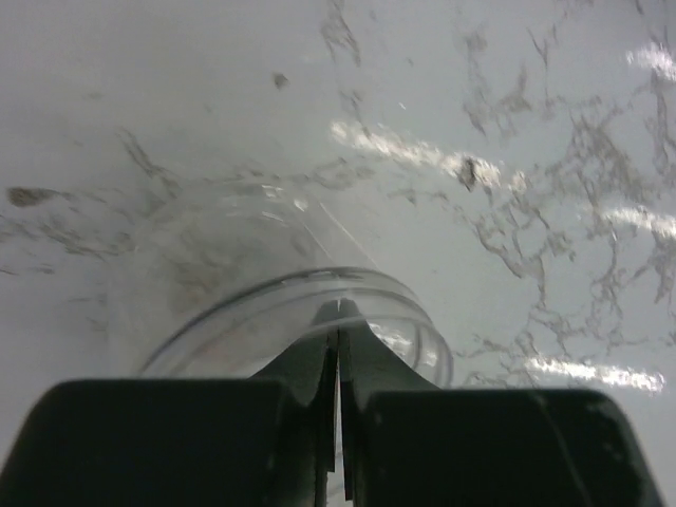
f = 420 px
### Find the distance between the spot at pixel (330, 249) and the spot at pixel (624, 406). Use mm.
175 mm.

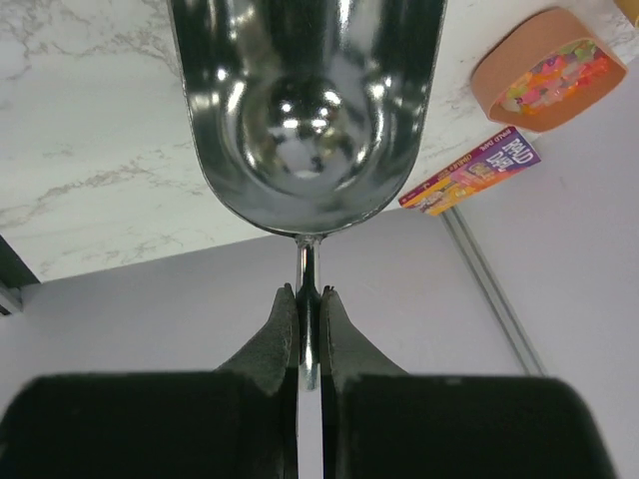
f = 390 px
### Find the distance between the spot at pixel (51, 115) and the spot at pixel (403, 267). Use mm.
568 mm.

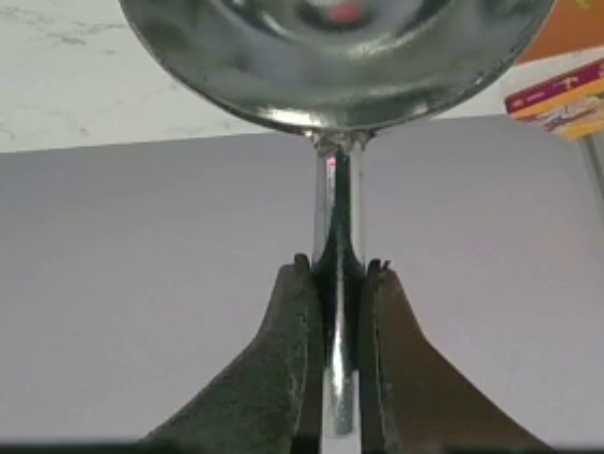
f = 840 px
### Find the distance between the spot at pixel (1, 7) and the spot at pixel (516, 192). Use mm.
483 mm.

